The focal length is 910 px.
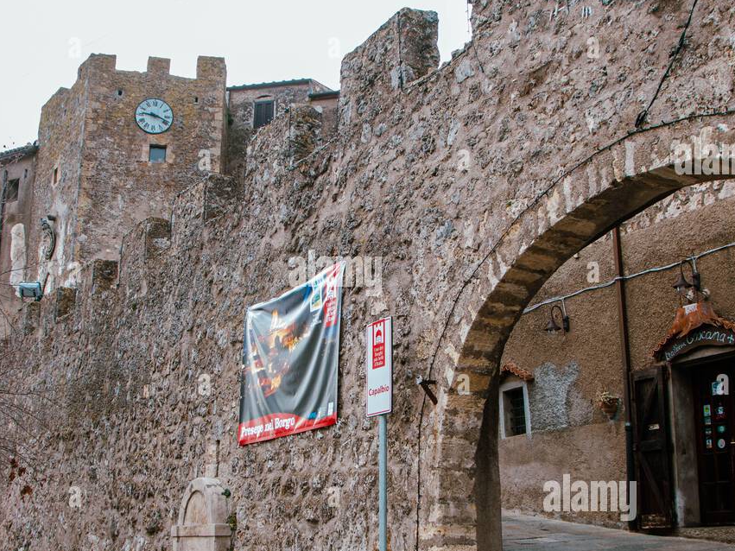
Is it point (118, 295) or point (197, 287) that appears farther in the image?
point (118, 295)

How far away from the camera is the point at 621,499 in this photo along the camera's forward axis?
9.37 meters

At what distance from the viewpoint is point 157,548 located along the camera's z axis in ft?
23.9

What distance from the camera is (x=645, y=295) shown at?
30.8 ft

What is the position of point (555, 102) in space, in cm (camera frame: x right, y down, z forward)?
(90, -83, 444)

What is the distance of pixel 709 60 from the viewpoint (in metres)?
3.68

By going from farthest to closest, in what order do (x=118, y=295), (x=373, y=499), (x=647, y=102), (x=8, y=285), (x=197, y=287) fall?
(x=8, y=285) → (x=118, y=295) → (x=197, y=287) → (x=373, y=499) → (x=647, y=102)

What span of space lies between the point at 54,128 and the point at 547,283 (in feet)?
48.0

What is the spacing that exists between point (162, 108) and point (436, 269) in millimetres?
16920

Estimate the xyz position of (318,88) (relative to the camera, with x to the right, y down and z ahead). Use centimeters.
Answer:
(-127, -478, 2346)

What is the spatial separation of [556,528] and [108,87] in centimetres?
1532

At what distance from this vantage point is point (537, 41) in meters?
4.65

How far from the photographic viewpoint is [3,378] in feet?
40.3

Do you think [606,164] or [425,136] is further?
[425,136]

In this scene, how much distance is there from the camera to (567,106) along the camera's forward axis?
14.3ft

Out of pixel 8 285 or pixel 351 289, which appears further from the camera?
pixel 8 285

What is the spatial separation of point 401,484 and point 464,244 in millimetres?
1308

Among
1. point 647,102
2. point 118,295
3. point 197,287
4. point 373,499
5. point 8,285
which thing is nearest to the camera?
point 647,102

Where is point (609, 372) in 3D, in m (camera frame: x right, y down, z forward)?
(2.56, 1.03, 9.70)

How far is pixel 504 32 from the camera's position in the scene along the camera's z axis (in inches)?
193

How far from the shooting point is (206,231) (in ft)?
25.8

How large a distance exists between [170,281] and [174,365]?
2.92 ft

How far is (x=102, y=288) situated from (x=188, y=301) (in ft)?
8.61
